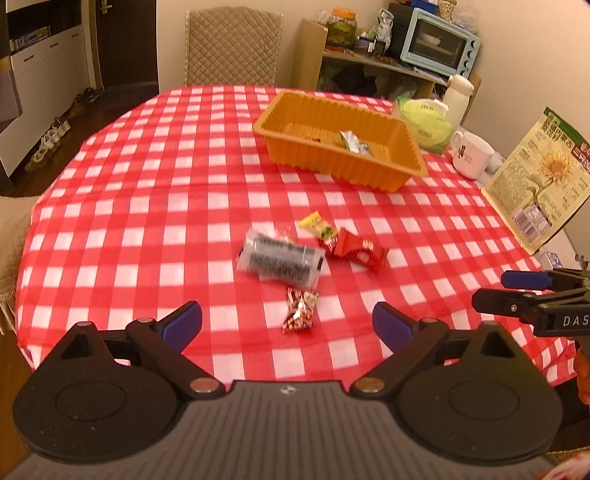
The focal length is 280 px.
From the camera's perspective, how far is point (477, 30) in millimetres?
939

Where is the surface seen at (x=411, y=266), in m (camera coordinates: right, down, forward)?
(0.154, 0.035, 0.348)

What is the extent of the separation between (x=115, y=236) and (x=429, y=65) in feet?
4.80

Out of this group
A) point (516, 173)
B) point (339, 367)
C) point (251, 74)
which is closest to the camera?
point (339, 367)

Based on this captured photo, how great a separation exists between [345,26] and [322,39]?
0.900 ft

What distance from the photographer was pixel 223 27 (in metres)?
0.93

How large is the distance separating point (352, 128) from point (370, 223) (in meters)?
0.25

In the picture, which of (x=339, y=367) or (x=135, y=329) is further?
(x=339, y=367)

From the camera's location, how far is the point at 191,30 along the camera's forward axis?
2.903 feet

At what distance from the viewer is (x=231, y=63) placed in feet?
3.47

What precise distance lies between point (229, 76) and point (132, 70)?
2178 millimetres

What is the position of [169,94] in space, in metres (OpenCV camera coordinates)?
(-0.314, -0.367, 0.590)

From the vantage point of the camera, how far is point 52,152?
149.1 centimetres

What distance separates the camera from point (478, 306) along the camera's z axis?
7.08 inches

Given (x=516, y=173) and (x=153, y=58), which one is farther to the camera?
(x=153, y=58)

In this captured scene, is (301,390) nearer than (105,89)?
Yes

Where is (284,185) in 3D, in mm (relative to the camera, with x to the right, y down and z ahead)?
(-16, -80, 405)

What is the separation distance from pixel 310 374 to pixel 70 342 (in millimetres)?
216

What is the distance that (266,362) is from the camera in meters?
0.24

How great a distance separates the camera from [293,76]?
51.90 inches

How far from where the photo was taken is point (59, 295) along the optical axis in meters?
0.23

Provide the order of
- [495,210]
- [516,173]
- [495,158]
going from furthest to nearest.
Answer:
[495,158] → [495,210] → [516,173]

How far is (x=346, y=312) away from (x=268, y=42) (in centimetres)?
121.6
